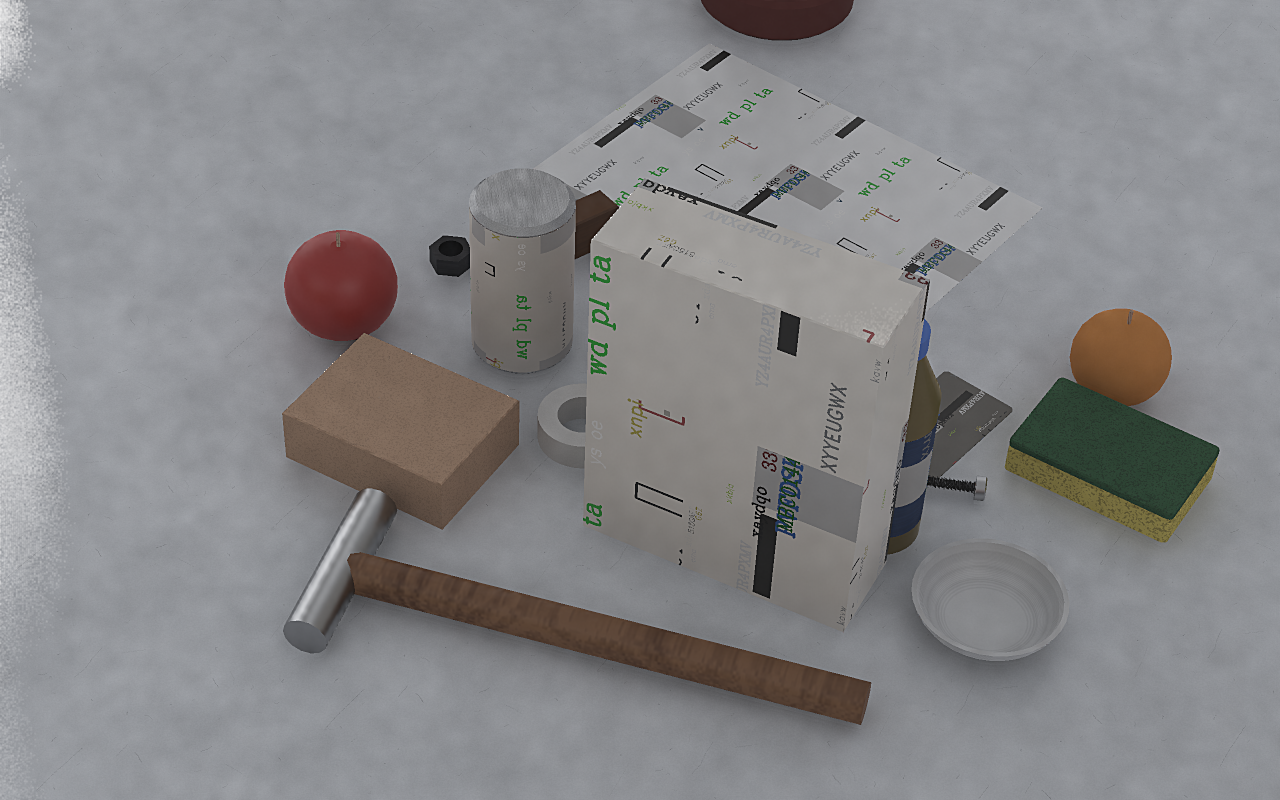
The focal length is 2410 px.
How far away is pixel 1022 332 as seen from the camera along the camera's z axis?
1598 mm

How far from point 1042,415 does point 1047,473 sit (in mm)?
40

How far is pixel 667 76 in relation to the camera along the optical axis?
1791 millimetres

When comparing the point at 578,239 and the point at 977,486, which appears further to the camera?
the point at 578,239

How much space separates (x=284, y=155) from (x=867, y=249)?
0.417 metres

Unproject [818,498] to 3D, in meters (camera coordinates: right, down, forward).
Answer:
(0.099, 0.055, 1.341)

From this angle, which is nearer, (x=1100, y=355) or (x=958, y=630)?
(x=958, y=630)

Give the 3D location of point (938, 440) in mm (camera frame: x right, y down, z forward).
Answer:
(188, 26, 1520)

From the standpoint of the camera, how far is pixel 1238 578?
56.87 inches

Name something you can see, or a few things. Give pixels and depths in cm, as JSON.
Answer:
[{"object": "nut", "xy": [450, 255], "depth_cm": 163.4}, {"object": "can", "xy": [522, 270], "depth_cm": 148.6}]

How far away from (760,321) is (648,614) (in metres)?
0.219

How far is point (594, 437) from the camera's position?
140.0 centimetres

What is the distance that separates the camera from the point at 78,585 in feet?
4.619

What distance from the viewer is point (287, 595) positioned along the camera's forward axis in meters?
1.408

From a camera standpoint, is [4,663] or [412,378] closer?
[4,663]

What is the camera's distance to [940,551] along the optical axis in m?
1.419

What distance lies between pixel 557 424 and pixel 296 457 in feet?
0.531

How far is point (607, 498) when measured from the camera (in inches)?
56.25
